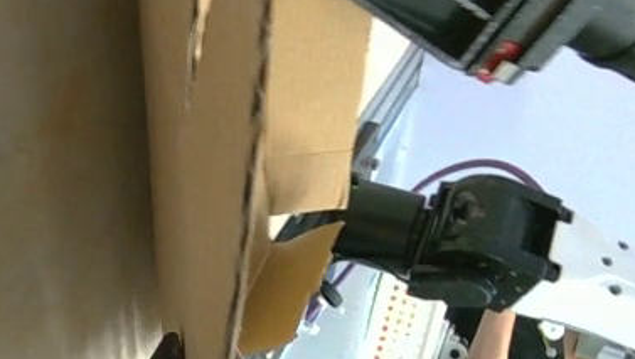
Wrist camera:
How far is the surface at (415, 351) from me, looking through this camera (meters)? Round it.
1.07 m
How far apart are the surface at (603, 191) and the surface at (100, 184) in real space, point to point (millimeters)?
701 mm
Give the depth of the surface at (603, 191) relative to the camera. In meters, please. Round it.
0.82 m
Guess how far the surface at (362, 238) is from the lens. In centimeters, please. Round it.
53 cm
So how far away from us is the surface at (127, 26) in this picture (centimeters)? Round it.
22 cm
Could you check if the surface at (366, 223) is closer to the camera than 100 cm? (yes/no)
yes
